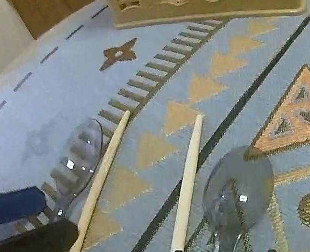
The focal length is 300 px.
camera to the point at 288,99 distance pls about 167 millimetres
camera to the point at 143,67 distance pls about 233 millimetres
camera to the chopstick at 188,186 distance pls about 148 millimetres
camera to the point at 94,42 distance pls about 296 millimetres
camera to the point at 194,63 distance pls about 216 millimetres
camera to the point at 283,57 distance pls about 193 millimetres
